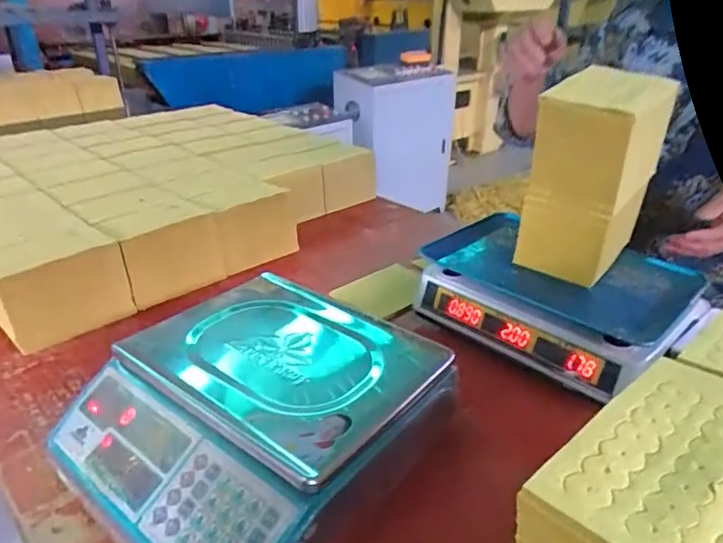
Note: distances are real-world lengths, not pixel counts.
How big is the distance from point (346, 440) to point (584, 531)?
0.246m

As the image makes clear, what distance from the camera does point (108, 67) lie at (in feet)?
7.004

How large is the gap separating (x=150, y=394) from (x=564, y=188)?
556 mm

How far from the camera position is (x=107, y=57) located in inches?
84.70

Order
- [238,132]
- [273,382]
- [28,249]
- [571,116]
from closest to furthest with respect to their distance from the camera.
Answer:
[273,382] < [571,116] < [28,249] < [238,132]

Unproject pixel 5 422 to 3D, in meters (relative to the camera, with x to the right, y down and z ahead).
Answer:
(-0.407, 0.173, 0.611)

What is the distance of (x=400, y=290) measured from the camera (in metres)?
0.983

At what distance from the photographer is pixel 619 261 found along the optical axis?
77.9 cm

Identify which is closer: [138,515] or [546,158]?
[138,515]

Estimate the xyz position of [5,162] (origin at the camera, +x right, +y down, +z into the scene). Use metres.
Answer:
(-0.712, -0.218, 1.068)

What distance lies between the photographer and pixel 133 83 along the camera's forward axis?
2146 mm

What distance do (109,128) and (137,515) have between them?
3.688 ft

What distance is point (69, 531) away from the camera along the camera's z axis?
0.492 meters

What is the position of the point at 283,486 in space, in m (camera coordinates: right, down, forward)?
(-0.063, 0.175, 0.434)

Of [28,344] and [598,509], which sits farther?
[28,344]

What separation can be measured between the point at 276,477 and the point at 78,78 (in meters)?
2.298

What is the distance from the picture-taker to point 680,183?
93.3 centimetres

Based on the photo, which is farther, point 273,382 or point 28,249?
point 28,249

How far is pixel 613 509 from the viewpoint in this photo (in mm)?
253

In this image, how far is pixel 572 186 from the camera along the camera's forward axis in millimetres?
692

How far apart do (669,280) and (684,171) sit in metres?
0.300

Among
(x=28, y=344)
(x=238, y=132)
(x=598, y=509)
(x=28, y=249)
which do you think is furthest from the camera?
(x=238, y=132)

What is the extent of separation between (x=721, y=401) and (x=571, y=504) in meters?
0.133
